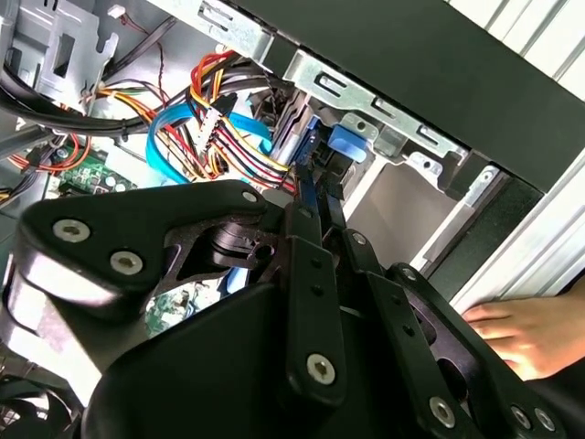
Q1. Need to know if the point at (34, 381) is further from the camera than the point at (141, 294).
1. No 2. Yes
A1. 2

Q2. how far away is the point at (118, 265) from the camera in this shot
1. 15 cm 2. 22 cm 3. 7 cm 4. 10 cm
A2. 3

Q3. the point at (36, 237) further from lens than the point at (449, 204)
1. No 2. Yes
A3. 1

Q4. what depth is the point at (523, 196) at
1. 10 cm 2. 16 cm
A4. 2

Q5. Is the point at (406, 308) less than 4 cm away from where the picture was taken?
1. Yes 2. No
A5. 2

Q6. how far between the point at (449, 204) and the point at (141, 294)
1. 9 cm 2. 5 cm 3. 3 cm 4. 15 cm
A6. 4

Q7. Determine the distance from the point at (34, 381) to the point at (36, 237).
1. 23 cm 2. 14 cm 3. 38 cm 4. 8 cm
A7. 3

